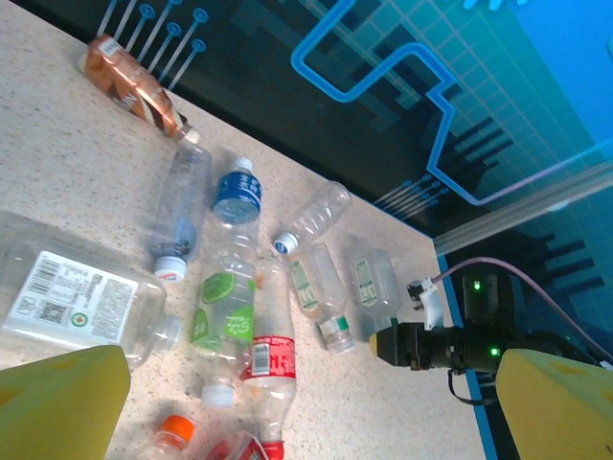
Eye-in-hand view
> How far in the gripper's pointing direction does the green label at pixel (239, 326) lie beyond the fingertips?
24.5 cm
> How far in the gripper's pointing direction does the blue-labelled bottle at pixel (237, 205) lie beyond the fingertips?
38.0 cm
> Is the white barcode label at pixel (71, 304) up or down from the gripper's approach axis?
down
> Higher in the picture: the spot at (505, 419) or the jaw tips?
the jaw tips
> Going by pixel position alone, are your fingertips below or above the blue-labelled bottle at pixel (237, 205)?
below
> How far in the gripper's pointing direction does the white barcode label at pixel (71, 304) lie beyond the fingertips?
17.8 cm
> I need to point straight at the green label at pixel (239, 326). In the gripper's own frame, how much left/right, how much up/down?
left by 7.8 cm, down by 20.5 cm
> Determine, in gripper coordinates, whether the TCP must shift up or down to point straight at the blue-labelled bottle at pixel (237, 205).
down
